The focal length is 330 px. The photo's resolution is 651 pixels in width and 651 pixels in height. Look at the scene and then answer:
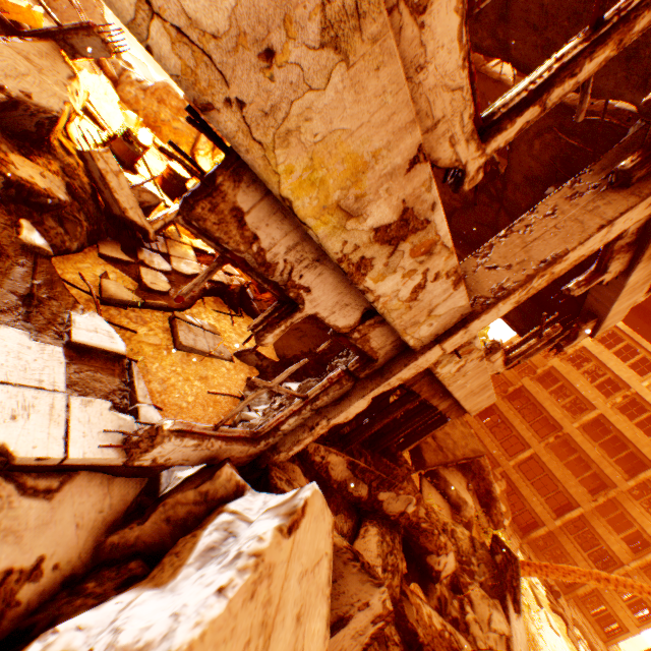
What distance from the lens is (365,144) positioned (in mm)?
1411

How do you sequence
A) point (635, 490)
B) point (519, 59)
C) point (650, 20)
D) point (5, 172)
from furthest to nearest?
point (635, 490) → point (519, 59) → point (5, 172) → point (650, 20)

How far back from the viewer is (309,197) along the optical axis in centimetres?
148

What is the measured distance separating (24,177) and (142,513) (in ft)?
13.7

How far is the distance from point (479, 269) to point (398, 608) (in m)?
5.02

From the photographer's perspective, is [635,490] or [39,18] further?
[635,490]

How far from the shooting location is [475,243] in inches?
354

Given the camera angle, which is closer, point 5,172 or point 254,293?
point 5,172

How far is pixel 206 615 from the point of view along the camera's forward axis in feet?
5.86

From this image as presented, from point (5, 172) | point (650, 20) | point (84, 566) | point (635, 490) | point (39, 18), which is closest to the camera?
point (650, 20)

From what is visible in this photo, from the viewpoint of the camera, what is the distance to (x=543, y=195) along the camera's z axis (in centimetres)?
559

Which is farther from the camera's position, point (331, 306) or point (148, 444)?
point (148, 444)

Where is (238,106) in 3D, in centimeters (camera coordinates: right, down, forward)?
(-30, -74, 111)

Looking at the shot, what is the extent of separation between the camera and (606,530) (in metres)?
27.6

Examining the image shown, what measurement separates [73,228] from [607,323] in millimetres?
9463

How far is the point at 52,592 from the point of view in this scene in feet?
7.27

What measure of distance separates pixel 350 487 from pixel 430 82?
15.7ft

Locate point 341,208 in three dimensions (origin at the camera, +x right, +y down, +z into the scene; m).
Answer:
(0.08, -0.58, 1.60)

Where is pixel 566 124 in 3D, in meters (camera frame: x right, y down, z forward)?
(3.50, -2.93, 4.74)

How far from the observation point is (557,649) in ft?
57.2

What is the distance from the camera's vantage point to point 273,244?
171 cm

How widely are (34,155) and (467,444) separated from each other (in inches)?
487

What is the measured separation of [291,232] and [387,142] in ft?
2.01
